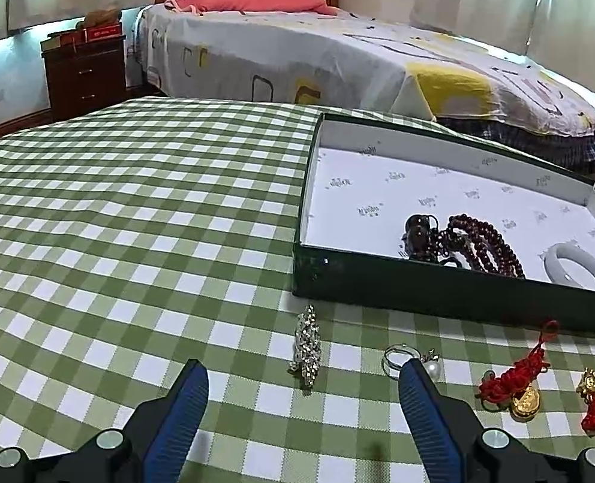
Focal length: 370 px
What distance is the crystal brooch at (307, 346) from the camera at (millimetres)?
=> 165 mm
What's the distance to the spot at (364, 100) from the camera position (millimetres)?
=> 563 mm
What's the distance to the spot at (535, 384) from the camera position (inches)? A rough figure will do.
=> 6 in
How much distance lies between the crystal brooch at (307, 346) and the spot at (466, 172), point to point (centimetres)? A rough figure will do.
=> 27 cm
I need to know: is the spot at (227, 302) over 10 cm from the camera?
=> yes
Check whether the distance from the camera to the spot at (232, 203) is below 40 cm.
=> yes
